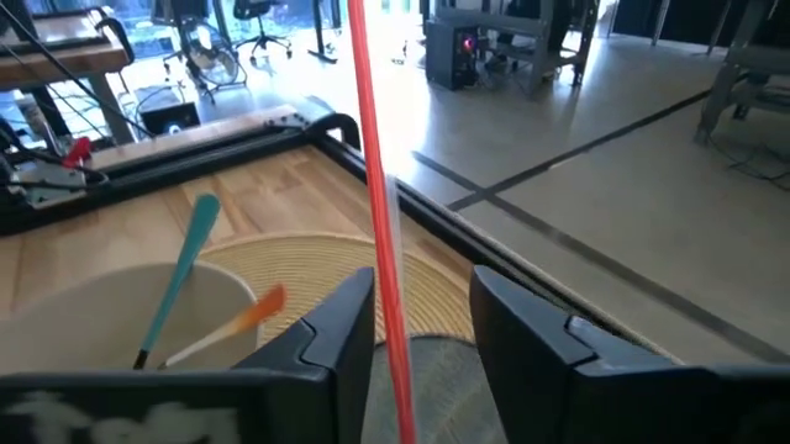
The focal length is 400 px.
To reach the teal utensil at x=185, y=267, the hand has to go left.
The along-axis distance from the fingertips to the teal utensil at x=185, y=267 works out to six inches.
